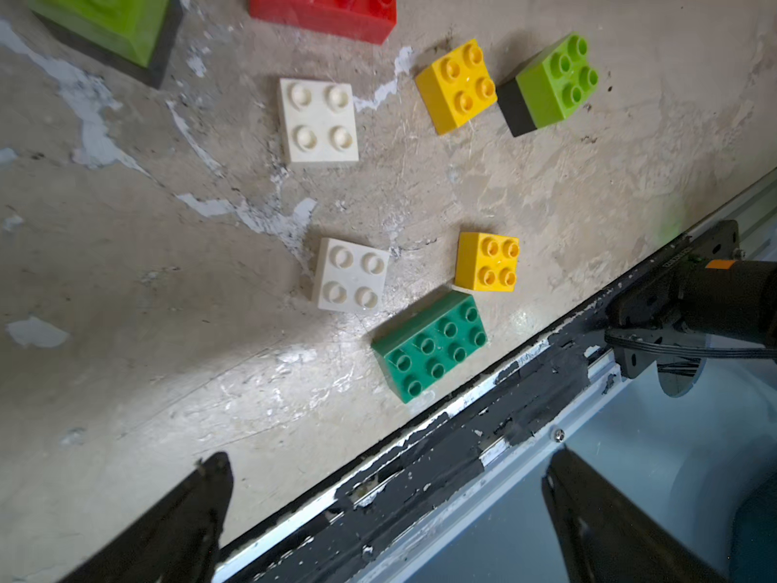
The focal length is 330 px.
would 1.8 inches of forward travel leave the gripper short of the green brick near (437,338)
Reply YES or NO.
YES
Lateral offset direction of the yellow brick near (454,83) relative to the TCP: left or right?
right
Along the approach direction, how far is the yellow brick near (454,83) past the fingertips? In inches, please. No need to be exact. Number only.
5
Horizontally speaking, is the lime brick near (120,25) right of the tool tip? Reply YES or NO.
NO
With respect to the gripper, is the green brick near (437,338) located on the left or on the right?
right
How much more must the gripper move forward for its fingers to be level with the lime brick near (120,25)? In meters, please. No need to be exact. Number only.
0.06
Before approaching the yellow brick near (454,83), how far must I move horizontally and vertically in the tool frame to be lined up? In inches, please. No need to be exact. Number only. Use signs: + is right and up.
(1, 4)
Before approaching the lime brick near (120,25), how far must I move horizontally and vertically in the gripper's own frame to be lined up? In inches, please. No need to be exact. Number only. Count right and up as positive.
(-3, 4)
